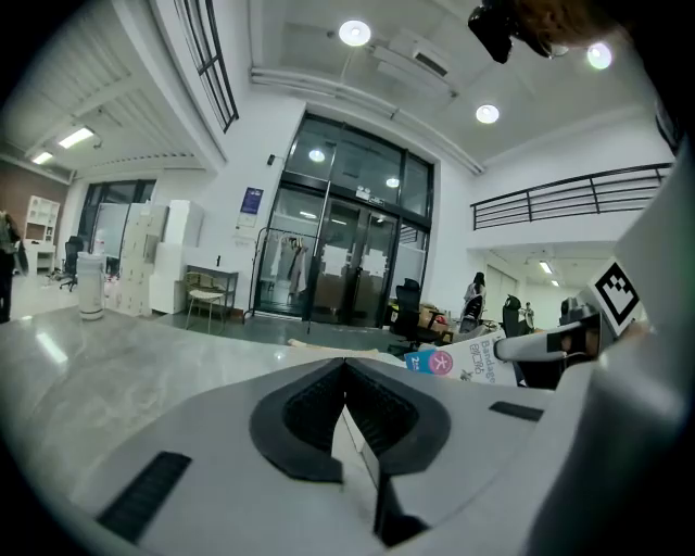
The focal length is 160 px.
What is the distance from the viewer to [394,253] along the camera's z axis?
332.7 cm

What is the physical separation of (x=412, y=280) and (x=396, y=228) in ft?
4.924

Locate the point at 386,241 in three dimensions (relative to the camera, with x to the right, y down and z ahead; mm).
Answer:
(867, -801, 3293)

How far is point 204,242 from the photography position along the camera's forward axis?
2.094 metres

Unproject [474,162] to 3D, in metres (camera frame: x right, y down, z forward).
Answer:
(3.485, -3.174, 3.152)

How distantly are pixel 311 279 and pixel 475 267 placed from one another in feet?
14.124

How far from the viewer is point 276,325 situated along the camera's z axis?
8.022 ft

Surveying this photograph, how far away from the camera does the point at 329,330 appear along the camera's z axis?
8.906ft

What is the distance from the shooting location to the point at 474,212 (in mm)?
3619

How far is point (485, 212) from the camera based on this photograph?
130.23 inches

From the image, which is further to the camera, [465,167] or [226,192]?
[465,167]

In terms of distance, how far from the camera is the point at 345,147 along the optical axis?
2.959 metres

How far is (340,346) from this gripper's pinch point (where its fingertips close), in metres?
2.257

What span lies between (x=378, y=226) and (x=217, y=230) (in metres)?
2.901

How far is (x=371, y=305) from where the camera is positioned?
3.304 m

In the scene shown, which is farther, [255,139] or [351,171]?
[351,171]

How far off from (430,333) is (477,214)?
3.842 metres

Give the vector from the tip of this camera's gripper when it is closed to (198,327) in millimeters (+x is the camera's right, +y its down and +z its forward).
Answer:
(-1839, 541, 1507)

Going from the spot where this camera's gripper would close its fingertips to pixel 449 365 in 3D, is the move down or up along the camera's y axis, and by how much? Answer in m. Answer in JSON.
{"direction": "down", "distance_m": 0.057}

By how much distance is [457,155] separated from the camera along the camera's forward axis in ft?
10.369

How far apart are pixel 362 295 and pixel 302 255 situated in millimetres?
1479

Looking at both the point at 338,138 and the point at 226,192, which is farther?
the point at 338,138

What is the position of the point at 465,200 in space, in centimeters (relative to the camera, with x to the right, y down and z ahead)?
(326.1, -215.6, 357.8)

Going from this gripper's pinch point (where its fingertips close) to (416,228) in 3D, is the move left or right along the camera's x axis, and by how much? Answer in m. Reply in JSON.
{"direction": "right", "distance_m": 1.669}

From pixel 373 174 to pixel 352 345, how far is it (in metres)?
3.427
